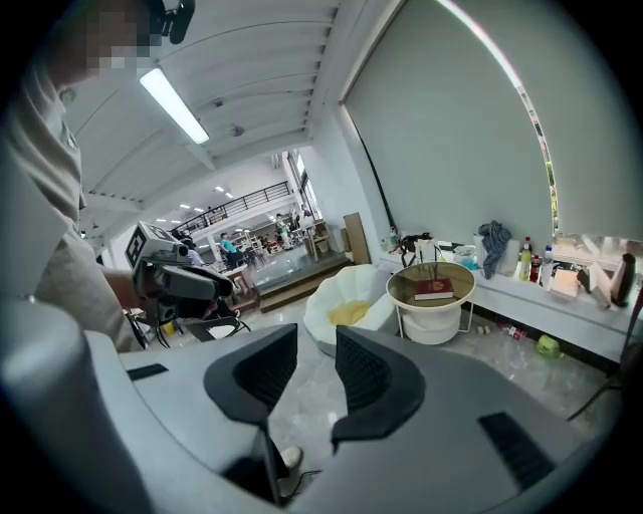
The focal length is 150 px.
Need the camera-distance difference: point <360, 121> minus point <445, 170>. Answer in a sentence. The depth of point <360, 121> exceeds that of point <445, 170> by 2.3 feet.
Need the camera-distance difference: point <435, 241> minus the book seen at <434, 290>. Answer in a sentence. The depth of point <435, 241> exceeds that of the book seen at <434, 290> by 1.6 feet.
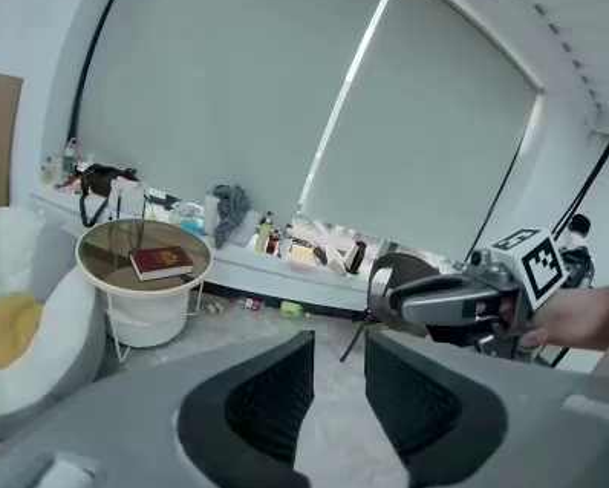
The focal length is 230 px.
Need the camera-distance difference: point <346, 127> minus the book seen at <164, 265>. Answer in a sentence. The depth of point <346, 127> exceeds that of the book seen at <164, 265> by 1.6 feet.
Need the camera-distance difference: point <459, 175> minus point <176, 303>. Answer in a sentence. The depth of point <459, 175> exceeds that of point <176, 303> by 1.6 feet.
